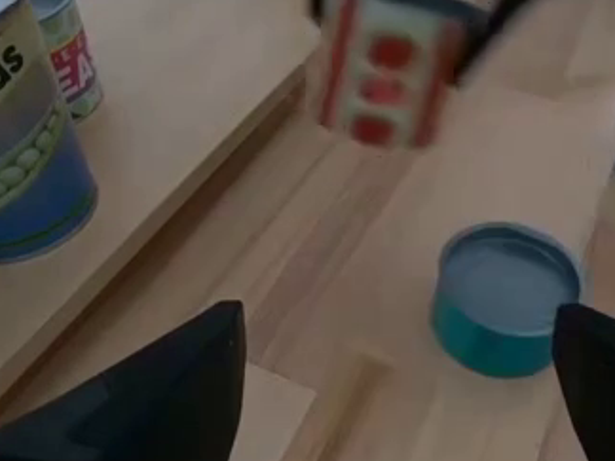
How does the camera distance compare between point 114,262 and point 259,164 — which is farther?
point 259,164

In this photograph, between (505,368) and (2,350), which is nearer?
(2,350)

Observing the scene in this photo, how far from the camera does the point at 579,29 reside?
49.3cm

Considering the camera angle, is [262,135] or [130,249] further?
[262,135]

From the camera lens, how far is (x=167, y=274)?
1.049ft

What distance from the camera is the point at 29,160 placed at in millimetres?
251

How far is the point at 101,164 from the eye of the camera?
31.3 cm

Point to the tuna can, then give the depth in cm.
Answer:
[503, 295], 27.5 cm

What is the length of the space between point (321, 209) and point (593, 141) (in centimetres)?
18.9

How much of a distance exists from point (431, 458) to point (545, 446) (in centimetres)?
4.9

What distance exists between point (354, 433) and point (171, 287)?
0.118 meters

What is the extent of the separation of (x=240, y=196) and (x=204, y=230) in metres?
0.032

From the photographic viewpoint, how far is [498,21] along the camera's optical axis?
0.223 metres

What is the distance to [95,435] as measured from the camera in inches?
2.45

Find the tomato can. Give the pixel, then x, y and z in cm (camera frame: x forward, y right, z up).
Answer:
[388,57], at (24.1, 3.2, 6.8)

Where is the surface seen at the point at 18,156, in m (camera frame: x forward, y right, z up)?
(0.246, -0.112, 0.029)

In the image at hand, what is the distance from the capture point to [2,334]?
0.806 ft

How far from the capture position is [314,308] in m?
0.304

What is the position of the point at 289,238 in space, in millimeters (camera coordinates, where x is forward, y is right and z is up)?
(336, -9, -4)

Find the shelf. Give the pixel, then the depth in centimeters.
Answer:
[179,92], 35.5 centimeters
